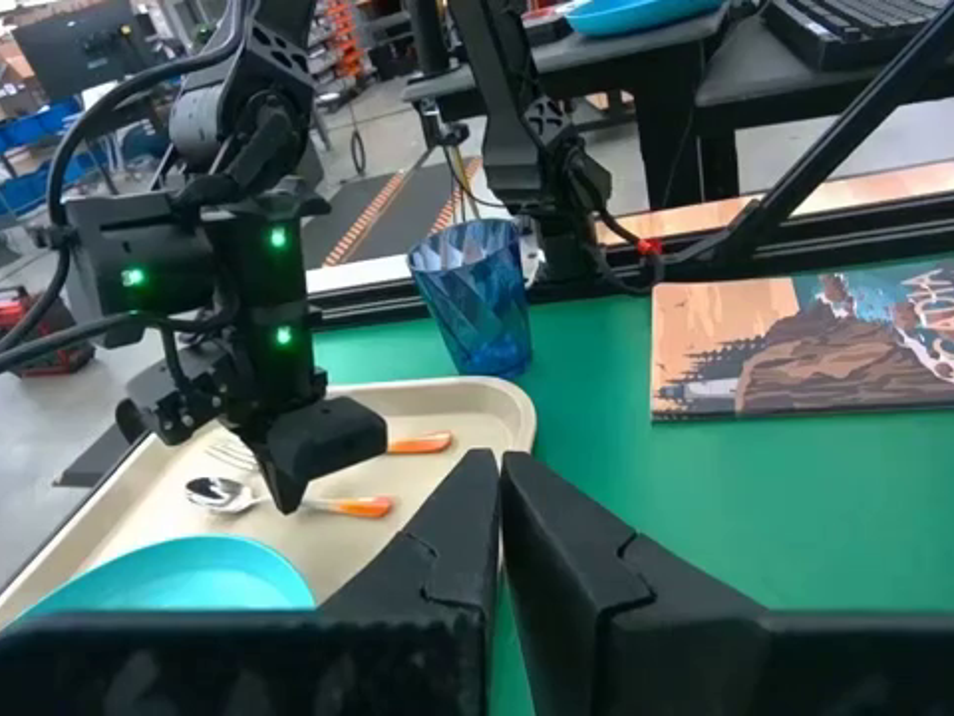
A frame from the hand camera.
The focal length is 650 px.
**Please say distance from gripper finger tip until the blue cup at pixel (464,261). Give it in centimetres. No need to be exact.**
Roughly 43 cm

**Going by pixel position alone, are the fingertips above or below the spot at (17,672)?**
Above

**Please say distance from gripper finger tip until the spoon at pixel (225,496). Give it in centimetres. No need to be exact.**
Roughly 44 cm

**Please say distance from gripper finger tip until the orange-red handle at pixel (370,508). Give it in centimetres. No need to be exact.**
Roughly 34 cm

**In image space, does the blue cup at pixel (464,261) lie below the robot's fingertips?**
No

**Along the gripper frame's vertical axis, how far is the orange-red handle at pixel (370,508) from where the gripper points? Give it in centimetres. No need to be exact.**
Down 19 cm

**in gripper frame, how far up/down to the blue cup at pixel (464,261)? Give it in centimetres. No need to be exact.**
Down 5 cm

